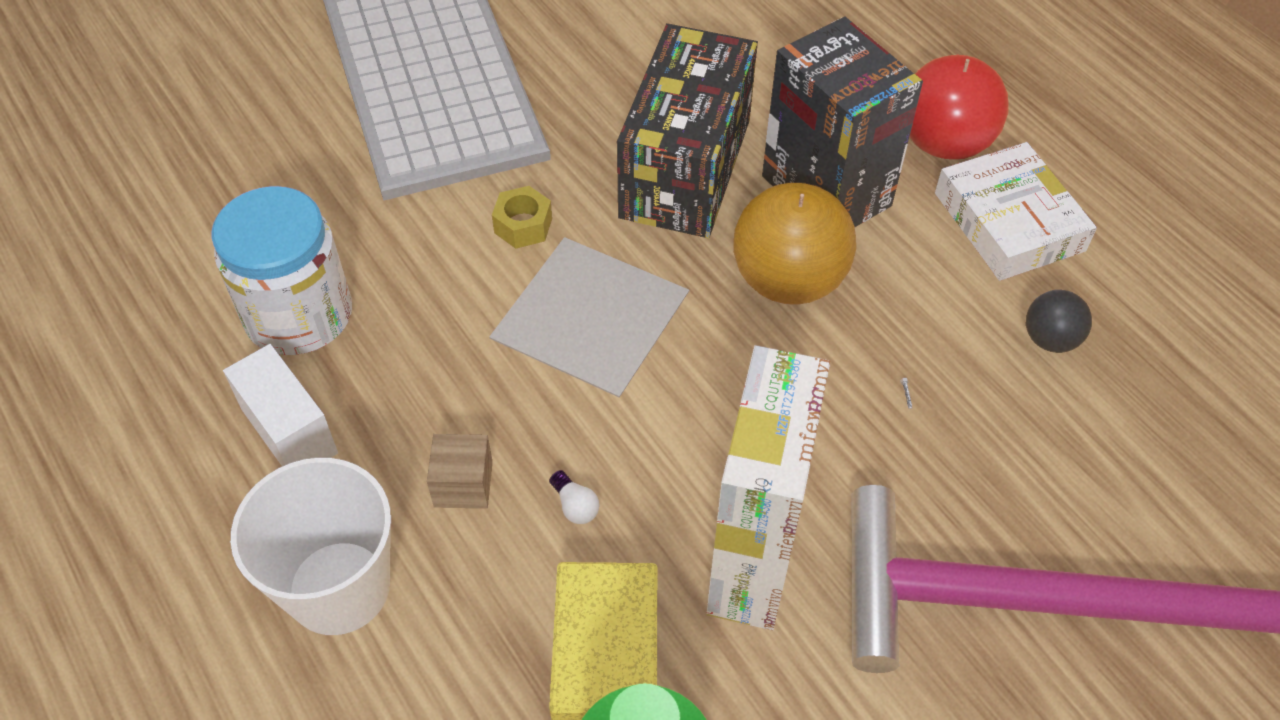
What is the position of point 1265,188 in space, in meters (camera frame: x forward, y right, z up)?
(0.947, 0.473, 0.130)

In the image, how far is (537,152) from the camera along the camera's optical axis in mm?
948

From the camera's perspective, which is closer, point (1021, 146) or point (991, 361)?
point (991, 361)

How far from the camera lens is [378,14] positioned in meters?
1.032

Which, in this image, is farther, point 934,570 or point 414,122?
point 414,122

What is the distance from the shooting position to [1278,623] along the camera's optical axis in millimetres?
725

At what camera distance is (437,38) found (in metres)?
1.015

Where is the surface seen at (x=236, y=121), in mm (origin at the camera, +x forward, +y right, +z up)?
(984, -317, 187)

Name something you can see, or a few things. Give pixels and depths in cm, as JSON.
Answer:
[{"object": "block", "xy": [280, 408], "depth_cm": 77.6}, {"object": "ball", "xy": [1058, 321], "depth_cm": 82.7}]

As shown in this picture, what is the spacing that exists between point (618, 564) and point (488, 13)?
0.522m

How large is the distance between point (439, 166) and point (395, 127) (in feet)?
0.173

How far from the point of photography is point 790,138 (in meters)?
0.890

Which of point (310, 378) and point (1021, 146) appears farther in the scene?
point (1021, 146)

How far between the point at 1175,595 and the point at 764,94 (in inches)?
19.39

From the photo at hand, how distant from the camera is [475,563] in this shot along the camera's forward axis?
767mm

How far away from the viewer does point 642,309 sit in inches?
34.50

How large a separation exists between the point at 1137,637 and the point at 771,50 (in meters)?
0.544

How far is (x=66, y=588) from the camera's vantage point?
756 millimetres
